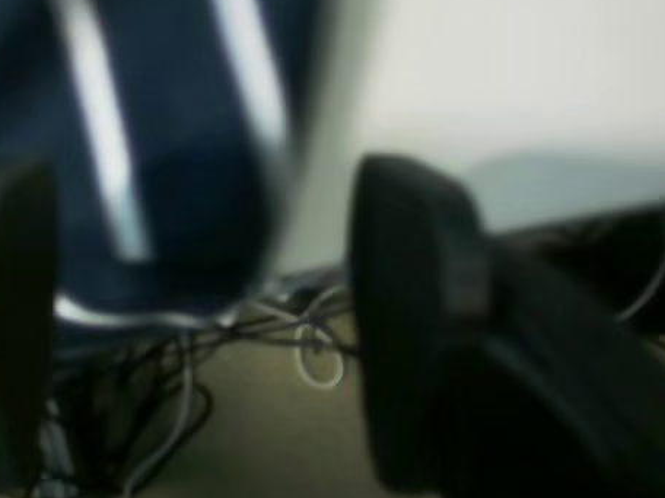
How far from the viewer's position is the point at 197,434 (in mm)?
861

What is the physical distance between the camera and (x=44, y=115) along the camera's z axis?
132 mm

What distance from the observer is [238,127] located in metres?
0.132

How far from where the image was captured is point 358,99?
0.132m

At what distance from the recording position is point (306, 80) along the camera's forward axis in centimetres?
13.1

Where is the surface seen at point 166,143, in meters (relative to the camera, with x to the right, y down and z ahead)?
(-0.028, -0.018, 0.133)

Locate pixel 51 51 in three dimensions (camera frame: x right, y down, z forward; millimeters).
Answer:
(-48, -34, 130)

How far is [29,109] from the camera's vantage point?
13.2 centimetres

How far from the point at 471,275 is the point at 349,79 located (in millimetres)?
57

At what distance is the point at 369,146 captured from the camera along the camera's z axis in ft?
0.436

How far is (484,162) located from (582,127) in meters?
0.015

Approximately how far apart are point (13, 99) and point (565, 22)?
0.090 meters

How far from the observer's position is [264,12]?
0.129m

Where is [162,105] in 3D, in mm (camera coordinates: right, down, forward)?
(-29, -24, 132)

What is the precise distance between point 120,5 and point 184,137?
24mm

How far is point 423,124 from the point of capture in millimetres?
132
